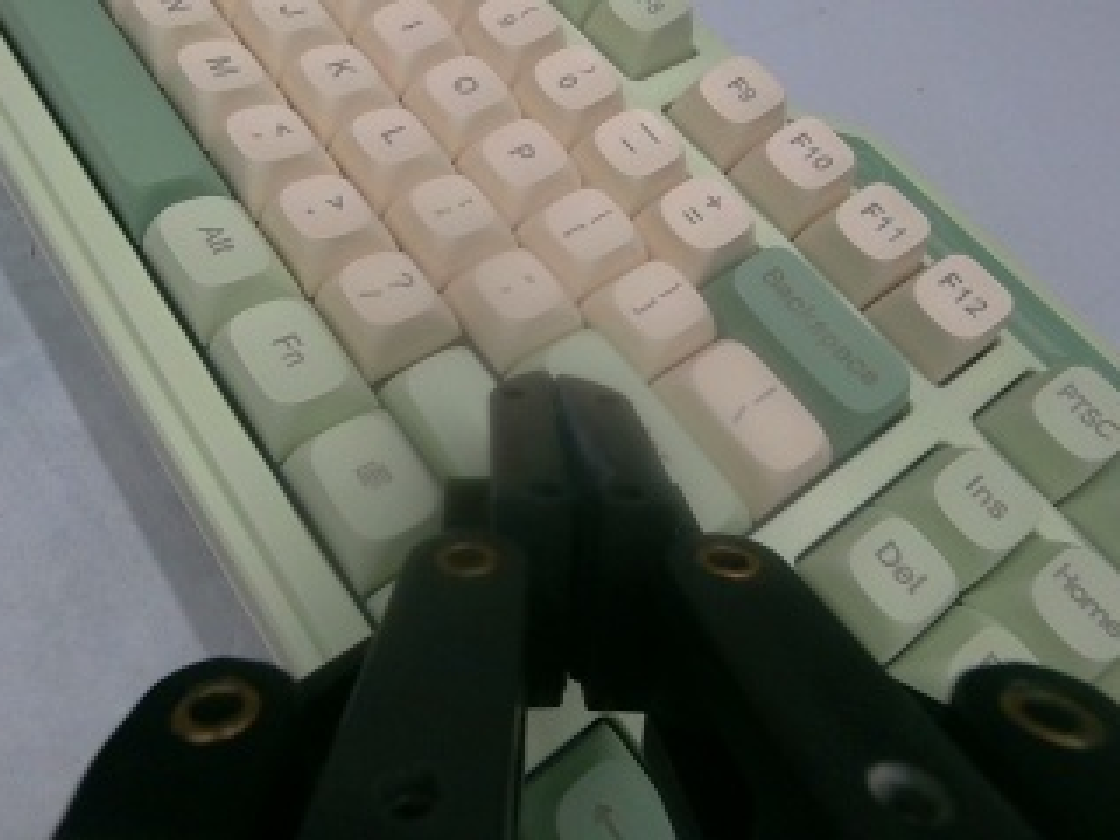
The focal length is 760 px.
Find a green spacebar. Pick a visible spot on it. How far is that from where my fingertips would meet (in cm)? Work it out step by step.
Where the fingertips would meet: pixel (552, 464), depth ≈ 11.2 cm
Green spacebar: pixel (152, 166), depth ≈ 12.4 cm
Ahead = object depth − fingertip depth = 12.4 − 11.2 = 1.2 cm
Right of the fingertips ≈ -6.4 cm
Down from the fingertips ≈ -4.8 cm
Total distance = √(ahead² + right² + down²) = √(1.2² + (-6.4)² + (-4.8)²) = 8.1 cm
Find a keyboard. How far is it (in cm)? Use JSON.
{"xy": [383, 201], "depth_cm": 13.2}
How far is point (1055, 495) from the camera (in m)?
0.124
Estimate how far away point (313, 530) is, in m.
0.108
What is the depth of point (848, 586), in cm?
11.0
